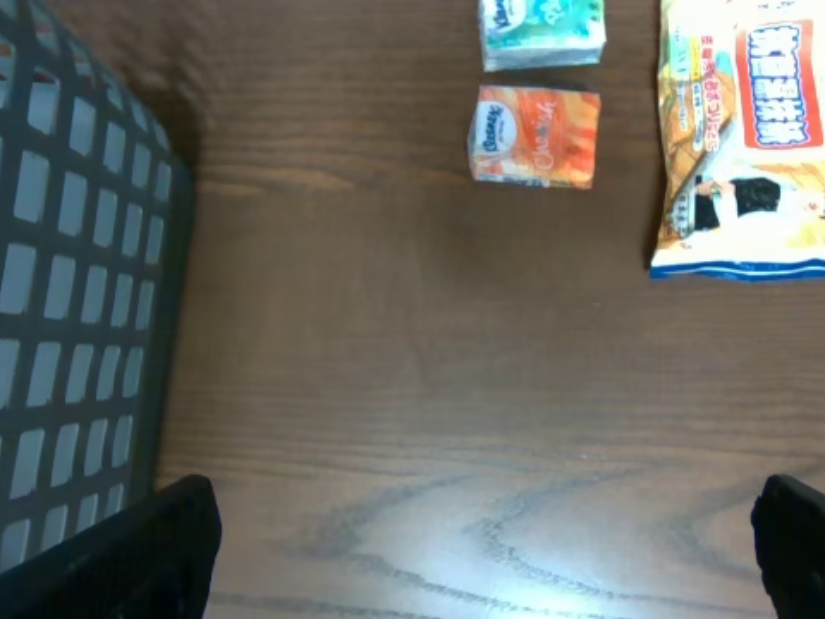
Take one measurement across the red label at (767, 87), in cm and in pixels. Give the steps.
Actual size ≈ 4.0 cm
Opposite edges: (741, 90), (813, 83)
Size in pixels = √((813 − 741)² + (90 − 83)²) = 72 px
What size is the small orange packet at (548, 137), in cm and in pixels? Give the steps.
Actual size ≈ 7.3 cm
Opposite edges: (470, 131), (595, 142)
Size in pixels = √((595 − 470)² + (142 − 131)²) = 125 px
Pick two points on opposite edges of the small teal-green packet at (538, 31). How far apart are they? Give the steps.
Actual size ≈ 7.3 cm
Opposite edges: (481, 36), (603, 27)
Size in pixels = √((603 − 481)² + (36 − 27)²) = 122 px
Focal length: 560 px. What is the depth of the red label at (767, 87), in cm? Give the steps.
Distance from the camera = focal length × actual size ÷ size in pixels = 560 × 4.0 ÷ 72 = 31.1 cm
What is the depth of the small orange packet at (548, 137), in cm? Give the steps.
Distance from the camera = focal length × actual size ÷ size in pixels = 560 × 7.3 ÷ 125 = 32.7 cm
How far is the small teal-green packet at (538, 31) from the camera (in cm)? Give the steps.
Distance from the camera = focal length × actual size ÷ size in pixels = 560 × 7.3 ÷ 122 = 33.5 cm
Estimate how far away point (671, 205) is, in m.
0.323
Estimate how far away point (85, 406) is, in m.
0.256
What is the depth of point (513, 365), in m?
0.339
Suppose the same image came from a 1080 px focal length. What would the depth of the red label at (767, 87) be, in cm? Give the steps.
Distance from the camera = focal length × actual size ÷ size in pixels = 1080 × 4.0 ÷ 72 = 60.0 cm
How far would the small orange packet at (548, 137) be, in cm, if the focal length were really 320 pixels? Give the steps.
Distance from the camera = focal length × actual size ÷ size in pixels = 320 × 7.3 ÷ 125 = 18.7 cm
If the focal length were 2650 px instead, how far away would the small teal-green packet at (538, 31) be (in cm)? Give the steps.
Distance from the camera = focal length × actual size ÷ size in pixels = 2650 × 7.3 ÷ 122 = 158.6 cm
